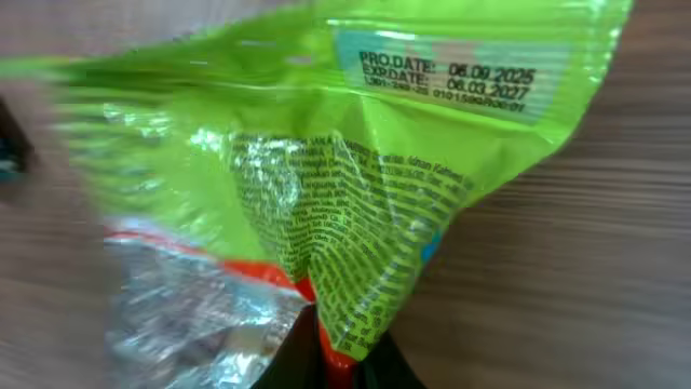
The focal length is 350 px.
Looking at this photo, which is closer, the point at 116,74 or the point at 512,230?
the point at 512,230

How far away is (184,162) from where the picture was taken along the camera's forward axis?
0.12 meters

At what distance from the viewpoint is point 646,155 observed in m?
0.08

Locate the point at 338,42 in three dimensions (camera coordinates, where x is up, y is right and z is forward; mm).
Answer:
(40, -1, 93)

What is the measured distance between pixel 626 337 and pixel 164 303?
0.506 ft

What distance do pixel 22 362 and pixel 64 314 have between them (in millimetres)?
51

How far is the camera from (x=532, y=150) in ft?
0.28

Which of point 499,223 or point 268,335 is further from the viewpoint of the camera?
point 268,335

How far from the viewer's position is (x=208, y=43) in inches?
4.28

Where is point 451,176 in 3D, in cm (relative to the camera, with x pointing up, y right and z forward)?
(0.4, 2.7, 8.5)

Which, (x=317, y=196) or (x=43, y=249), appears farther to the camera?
(x=43, y=249)

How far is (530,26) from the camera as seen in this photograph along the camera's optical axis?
77mm

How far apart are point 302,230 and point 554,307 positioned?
0.235 ft

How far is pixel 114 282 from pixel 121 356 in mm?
36

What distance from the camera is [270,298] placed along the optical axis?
0.12 m

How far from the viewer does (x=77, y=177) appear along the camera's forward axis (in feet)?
0.47

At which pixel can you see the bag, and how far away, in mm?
(356, 162), 90 mm

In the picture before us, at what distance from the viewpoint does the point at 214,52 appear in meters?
0.11
